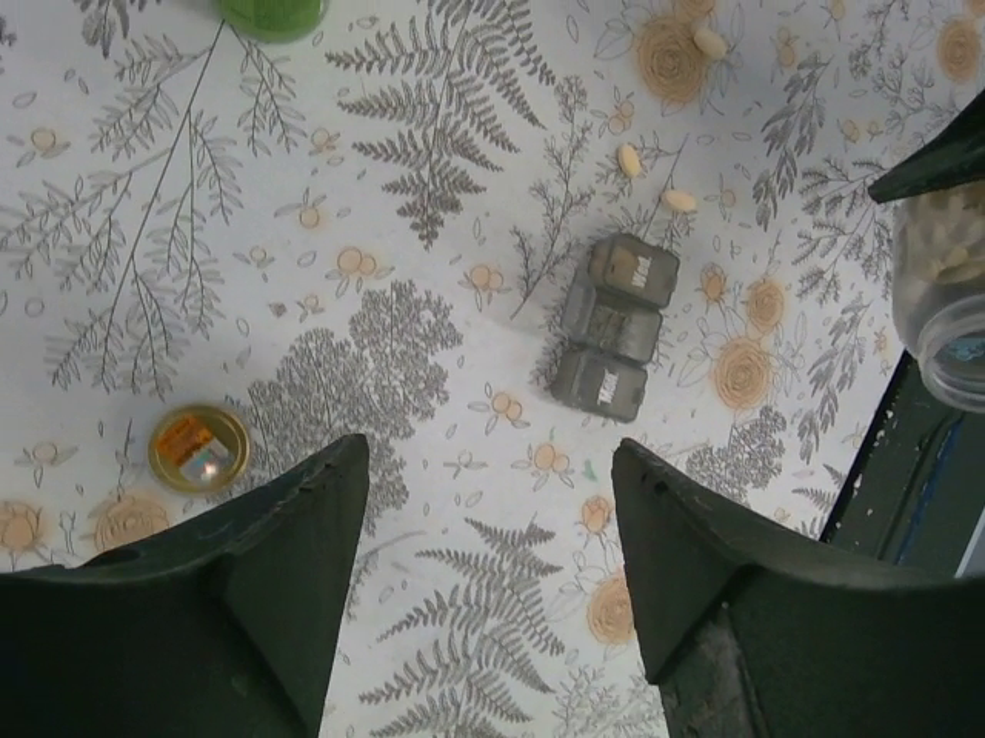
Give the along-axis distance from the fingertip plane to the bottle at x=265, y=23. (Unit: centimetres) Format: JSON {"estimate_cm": 17.0}
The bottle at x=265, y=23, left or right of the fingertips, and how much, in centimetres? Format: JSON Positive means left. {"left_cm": 8.8}
